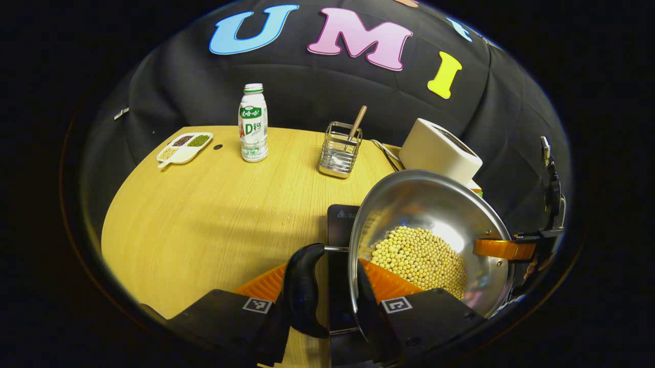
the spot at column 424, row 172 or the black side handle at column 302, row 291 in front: The black side handle at column 302, row 291
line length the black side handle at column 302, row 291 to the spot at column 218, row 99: 27in
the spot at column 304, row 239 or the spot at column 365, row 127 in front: The spot at column 304, row 239
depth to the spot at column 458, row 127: 23in
